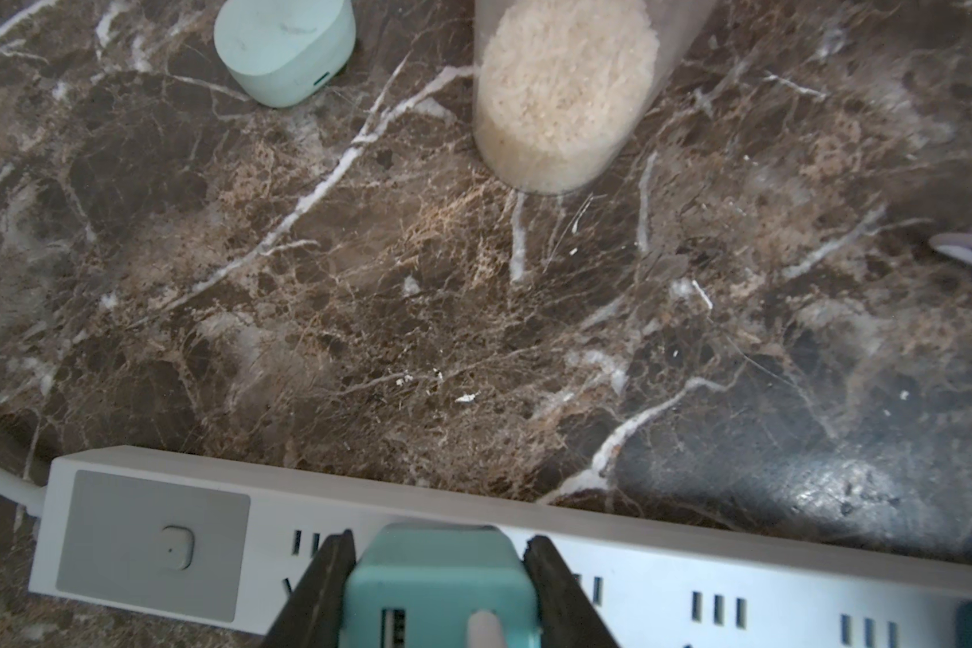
To center the power strip at (726, 570) on the tool axis, the gripper moves 8.8 cm to the right and 2.4 cm down.
Compared with the jaws, the mint headset case at (285, 46) is off to the left.
Before approaching the rice jar at (563, 94), the arm must first move 3.9 cm to the right and 9.7 cm up.
The teal adapter at (436, 587) lies roughly 2.0 cm from the fingertips.
The along-axis distance from the fingertips to the rice jar at (563, 94) works out to 7.5 cm.
